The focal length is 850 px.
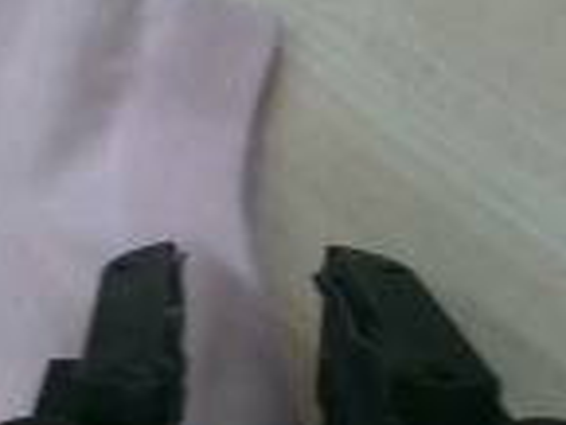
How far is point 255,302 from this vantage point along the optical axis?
4.48 inches

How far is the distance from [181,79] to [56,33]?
2.1 cm

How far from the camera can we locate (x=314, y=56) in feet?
0.446

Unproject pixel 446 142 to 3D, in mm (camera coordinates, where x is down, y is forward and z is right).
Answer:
(-10, 131, 24)

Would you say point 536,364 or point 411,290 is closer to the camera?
point 411,290

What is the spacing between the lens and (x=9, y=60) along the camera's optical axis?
0.133 metres

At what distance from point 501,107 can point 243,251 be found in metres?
0.044

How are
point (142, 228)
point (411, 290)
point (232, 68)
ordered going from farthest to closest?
point (232, 68) > point (142, 228) > point (411, 290)

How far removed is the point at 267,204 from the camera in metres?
0.129

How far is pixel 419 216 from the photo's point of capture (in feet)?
0.420

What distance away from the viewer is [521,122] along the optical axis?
13.1 cm

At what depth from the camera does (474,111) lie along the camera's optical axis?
0.434 feet

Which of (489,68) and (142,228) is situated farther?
(489,68)

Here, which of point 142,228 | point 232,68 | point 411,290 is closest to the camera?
point 411,290

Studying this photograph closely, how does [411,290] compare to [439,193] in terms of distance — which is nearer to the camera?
[411,290]

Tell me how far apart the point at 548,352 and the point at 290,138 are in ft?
0.158

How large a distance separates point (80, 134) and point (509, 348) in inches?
2.78

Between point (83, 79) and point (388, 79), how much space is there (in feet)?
0.154

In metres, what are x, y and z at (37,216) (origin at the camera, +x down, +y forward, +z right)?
(0.001, 0.121, -0.036)

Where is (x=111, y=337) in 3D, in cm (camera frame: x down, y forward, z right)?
(1.1, 7.6, -1.6)

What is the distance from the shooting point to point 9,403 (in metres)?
0.105

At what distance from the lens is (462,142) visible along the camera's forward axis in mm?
131

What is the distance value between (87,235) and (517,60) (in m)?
0.070
